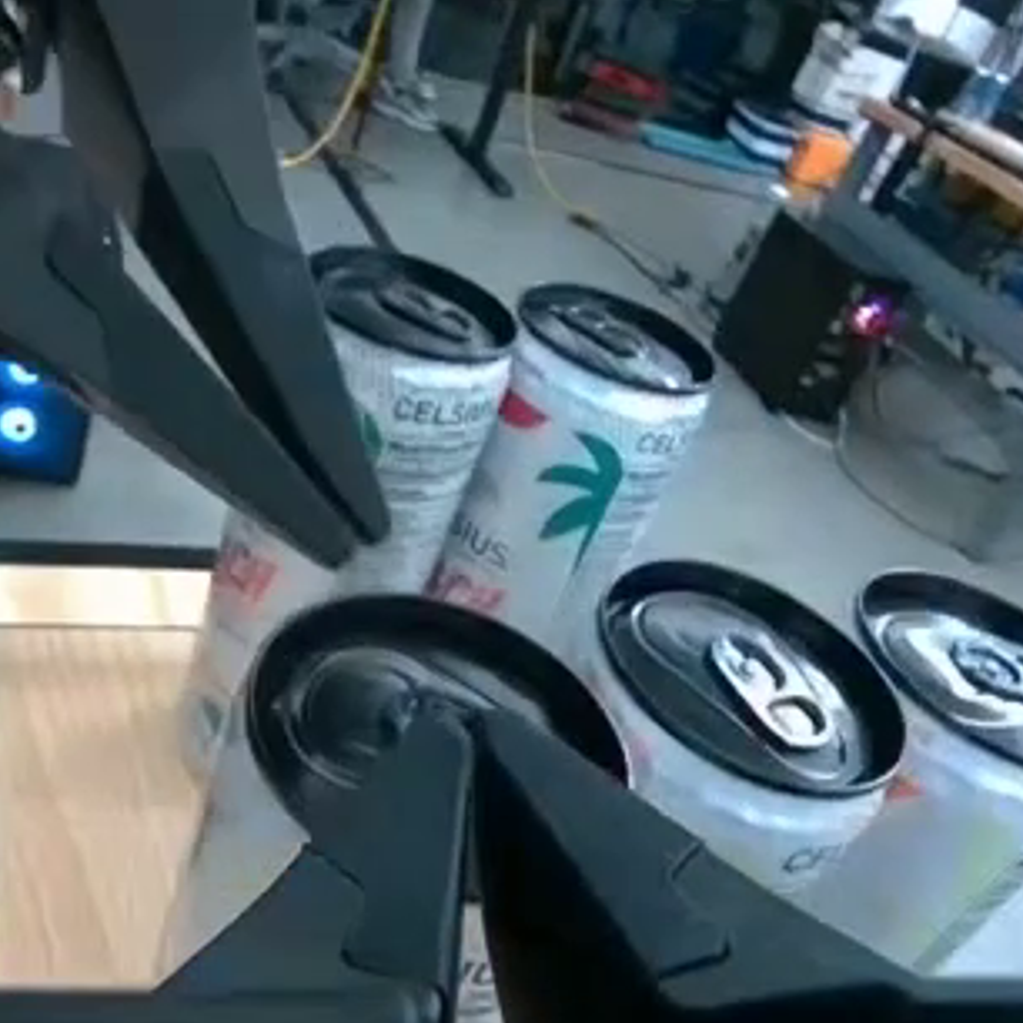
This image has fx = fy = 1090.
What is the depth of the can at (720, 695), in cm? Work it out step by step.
Real span ≈ 5.2 cm
Endpoints: (603, 603), (871, 815)
Apparent span = √((871 − 603)² + (815 − 603)²) = 342 px
Distance from the camera = focal length × real span / apparent span = 1090 × 5.2 / 342 = 16.6 cm
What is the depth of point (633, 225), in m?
4.061
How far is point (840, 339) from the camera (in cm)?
311.1
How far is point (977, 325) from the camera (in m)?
2.968
